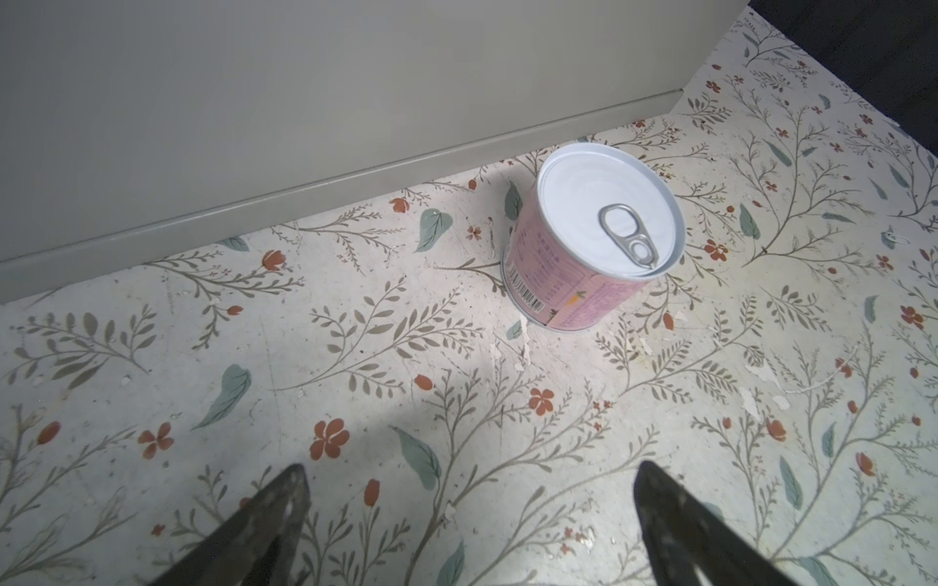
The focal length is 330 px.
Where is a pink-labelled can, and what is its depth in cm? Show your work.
Position in the image: (597, 239)
Edges: (538, 173), (629, 296)
Size in the image = sqrt((629 - 538)^2 + (296 - 173)^2) = 153 px
Physical size: about 6.7 cm
Distance from the camera = focal length * physical size / size in the image = 330 * 6.7 / 153 = 14.5 cm
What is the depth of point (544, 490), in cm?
15.6
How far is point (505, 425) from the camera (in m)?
0.165
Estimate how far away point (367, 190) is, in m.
0.198
